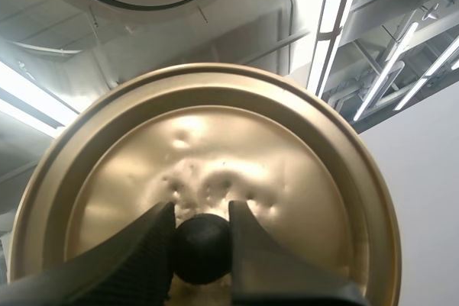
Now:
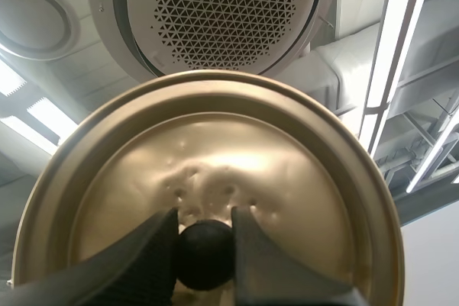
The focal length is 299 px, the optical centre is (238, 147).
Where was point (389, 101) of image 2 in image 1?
[341, 26]
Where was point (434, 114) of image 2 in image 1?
[383, 43]
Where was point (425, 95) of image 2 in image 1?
[376, 20]
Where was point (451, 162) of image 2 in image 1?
[394, 90]
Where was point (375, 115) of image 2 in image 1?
[327, 41]
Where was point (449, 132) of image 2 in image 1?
[394, 61]
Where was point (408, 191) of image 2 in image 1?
[355, 120]
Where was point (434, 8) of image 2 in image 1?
out of view
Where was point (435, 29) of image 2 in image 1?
out of view
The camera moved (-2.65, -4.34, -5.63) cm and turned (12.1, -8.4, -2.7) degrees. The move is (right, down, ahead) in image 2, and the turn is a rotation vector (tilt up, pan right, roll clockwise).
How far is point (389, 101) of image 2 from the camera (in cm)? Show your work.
Match in image 1: (341, 26)
Lens distortion: small
With the camera's turn undone = (341, 26) rotated by (-12.1, 8.4, 2.7) degrees = (389, 95)
Shift in y = 95 - 101 = -6 px, too small to triangulate
Depth: about 232.9 cm
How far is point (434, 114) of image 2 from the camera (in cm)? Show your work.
Match in image 1: (383, 43)
Lens distortion: small
With the camera's turn undone = (383, 43) rotated by (-12.1, 8.4, 2.7) degrees = (436, 112)
Shift in x = 436 - 434 = 2 px, too small to triangulate
Depth: about 411.1 cm
